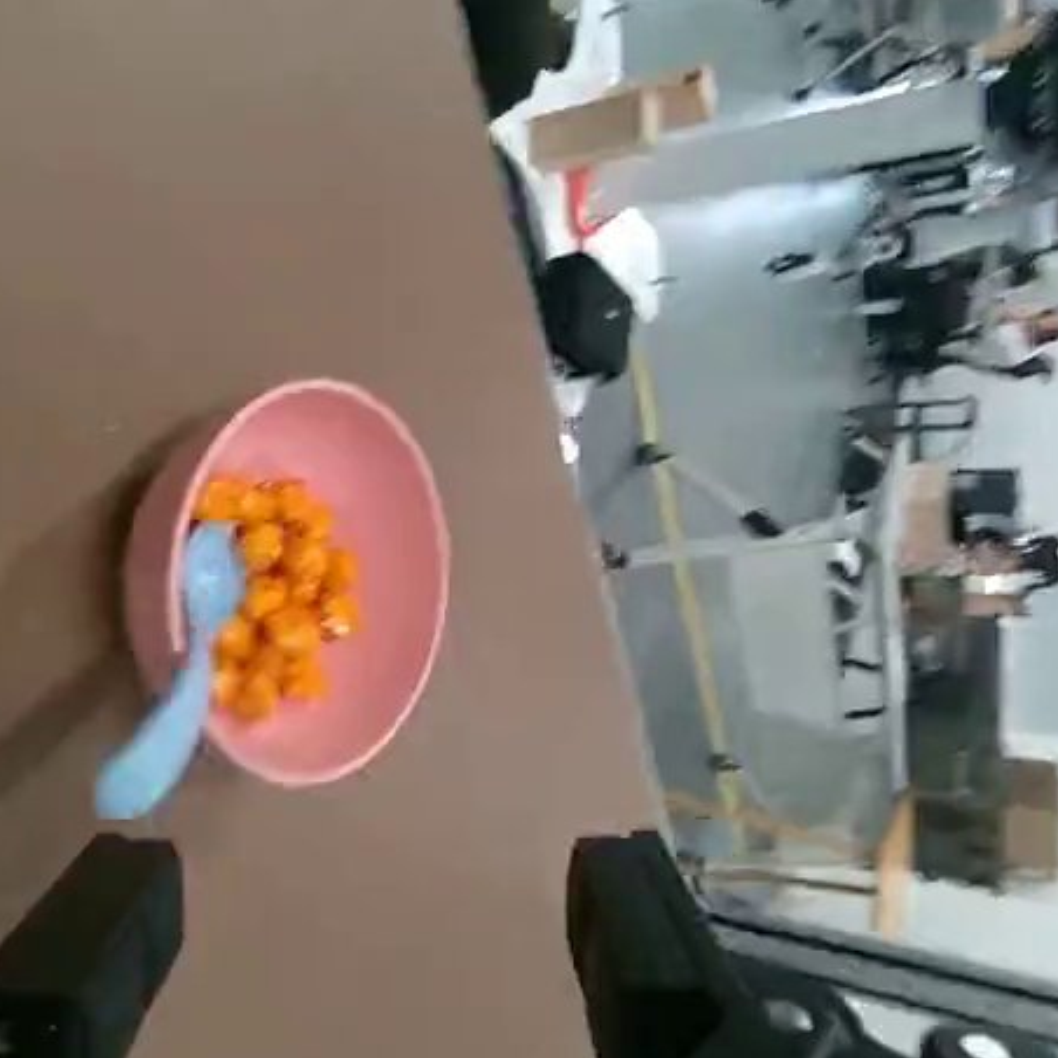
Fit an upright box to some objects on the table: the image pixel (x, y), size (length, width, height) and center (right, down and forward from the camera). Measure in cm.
- pink bowl: [345, 443]; [12.8, 12.7, 5.6]; [-9.0, 1.9, 31.0] cm

